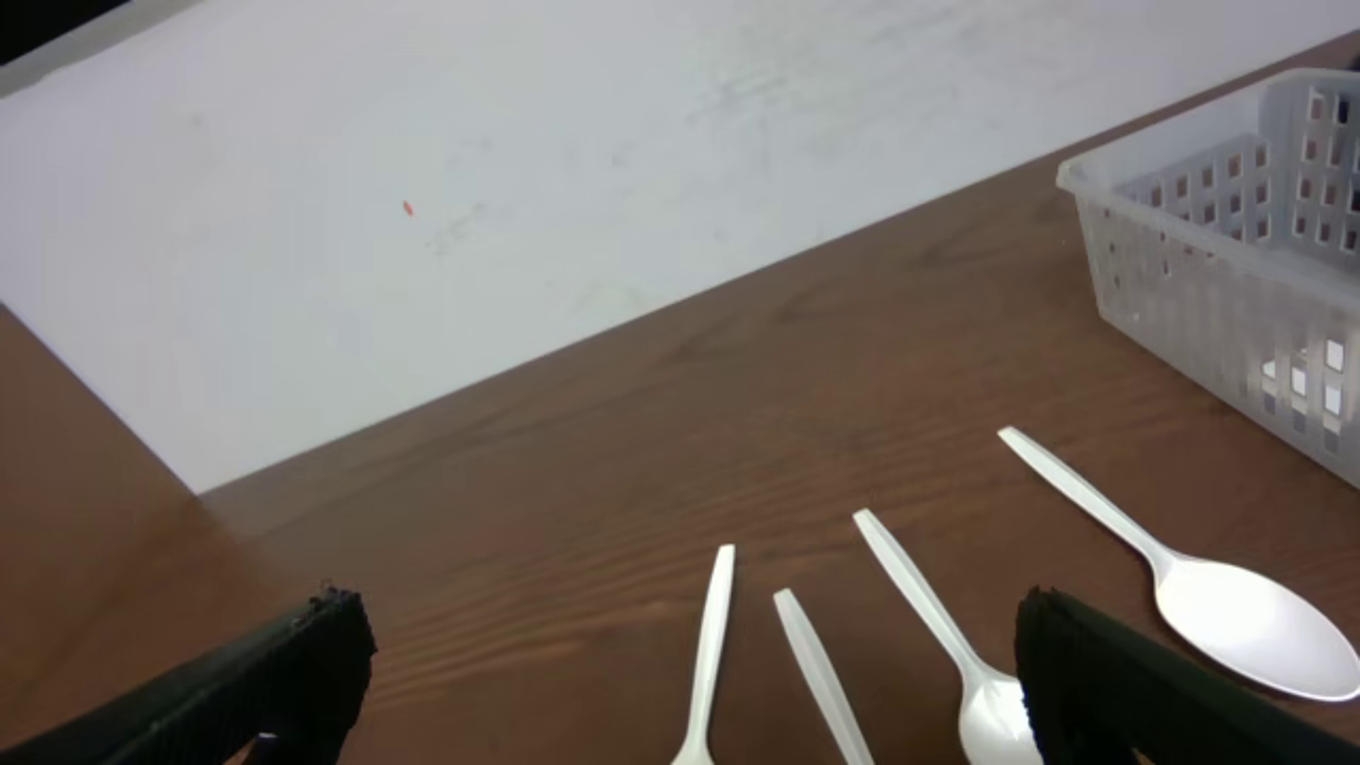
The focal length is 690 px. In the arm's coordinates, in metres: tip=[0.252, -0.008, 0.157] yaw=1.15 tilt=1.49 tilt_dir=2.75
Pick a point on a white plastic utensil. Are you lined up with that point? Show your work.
White plastic utensil: at (814, 661)
Where the gripper would land if lowered straight down: below the picture
Offset right in the picture ≈ -0.007 m
Offset up in the picture ≈ 0.114 m
Picture right, in the arm's axes = (cos(yaw), sin(yaw)) = (cos(1.15), sin(1.15)) = (0.408, 0.913)
Picture up, in the arm's axes = (-sin(yaw), cos(yaw)) = (-0.913, 0.408)
Move = offset right × picture right + offset up × picture up = -0.007 × (0.408, 0.913) + 0.114 × (-0.913, 0.408) = (-0.107, 0.040) m
New position = tip + move = (0.252, -0.008) + (-0.107, 0.040) = (0.145, 0.032) m
Distance to move = √((-0.107)² + 0.040²) = 0.114 m
Lined up (within 0.02 m)? 0.114 ≥ 0.02, so no
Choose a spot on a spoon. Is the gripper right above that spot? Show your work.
Spoon: at (1244, 619)
Where the gripper would land if lowered straight down: below the picture
Offset right in the picture ≈ 0.133 m
Offset up in the picture ≈ 0.085 m
Picture right, in the arm's axes = (cos(yaw), sin(yaw)) = (cos(1.15), sin(1.15)) = (0.408, 0.913)
Picture up, in the arm's axes = (-sin(yaw), cos(yaw)) = (-0.913, 0.408)
Move = offset right × picture right + offset up × picture up = 0.133 × (0.408, 0.913) + 0.085 × (-0.913, 0.408) = (-0.023, 0.156) m
New position = tip + move = (0.252, -0.008) + (-0.023, 0.156) = (0.229, 0.148) m
Distance to move = √((-0.023)² + 0.156²) = 0.158 m
Lined up (within 0.02 m)? 0.158 ≥ 0.02, so no
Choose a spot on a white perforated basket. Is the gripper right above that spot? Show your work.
White perforated basket: at (1216, 194)
Where the gripper would land if lowered straight down: below the picture
Offset right in the picture ≈ 0.250 m
Offset up in the picture ≈ 0.287 m
Picture right, in the arm's axes = (cos(yaw), sin(yaw)) = (cos(1.15), sin(1.15)) = (0.408, 0.913)
Picture up, in the arm's axes = (-sin(yaw), cos(yaw)) = (-0.913, 0.408)
Move = offset right × picture right + offset up × picture up = 0.250 × (0.408, 0.913) + 0.287 × (-0.913, 0.408) = (-0.160, 0.345) m
New position = tip + move = (0.252, -0.008) + (-0.160, 0.345) = (0.092, 0.337) m
Distance to move = √((-0.160)² + 0.345²) = 0.380 m
Lined up (within 0.02 m)? 0.380 ≥ 0.02, so no
